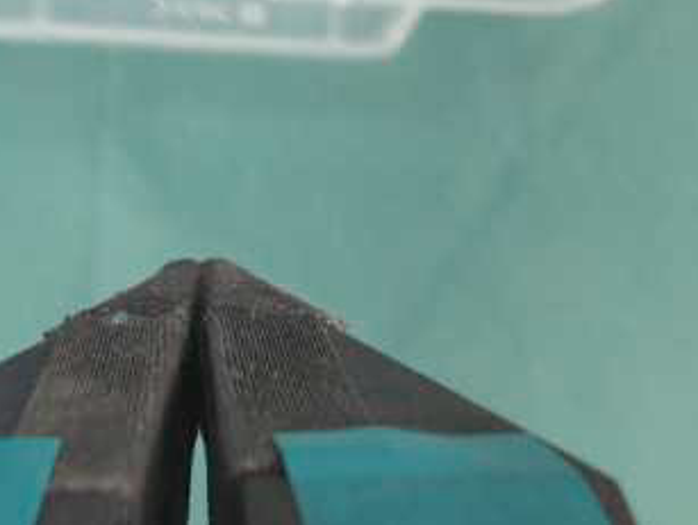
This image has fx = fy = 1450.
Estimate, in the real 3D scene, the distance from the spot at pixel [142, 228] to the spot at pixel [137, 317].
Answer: 19.4 cm
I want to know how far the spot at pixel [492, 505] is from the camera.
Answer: 8.3 cm
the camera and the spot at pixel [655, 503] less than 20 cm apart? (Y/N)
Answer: N
